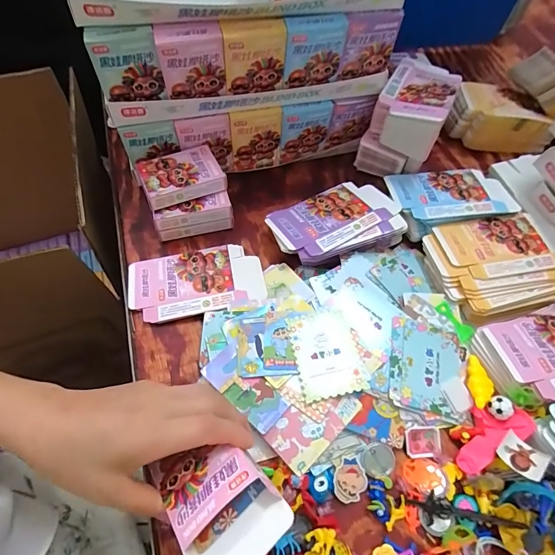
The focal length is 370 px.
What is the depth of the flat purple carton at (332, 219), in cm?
45.3
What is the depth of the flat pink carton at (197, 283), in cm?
42.5
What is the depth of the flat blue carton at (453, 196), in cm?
47.1
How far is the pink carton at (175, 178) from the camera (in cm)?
44.6
